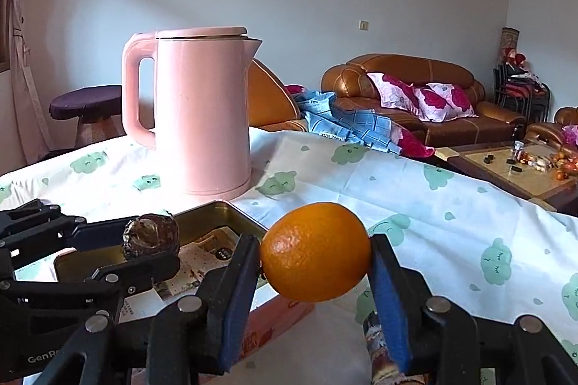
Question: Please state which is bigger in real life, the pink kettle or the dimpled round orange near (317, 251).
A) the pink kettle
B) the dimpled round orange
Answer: A

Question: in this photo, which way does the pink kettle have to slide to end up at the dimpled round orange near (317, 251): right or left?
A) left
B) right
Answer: B

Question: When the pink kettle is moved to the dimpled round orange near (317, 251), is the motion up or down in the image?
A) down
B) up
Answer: A

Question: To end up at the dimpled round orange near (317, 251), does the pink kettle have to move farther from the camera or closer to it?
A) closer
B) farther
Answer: A

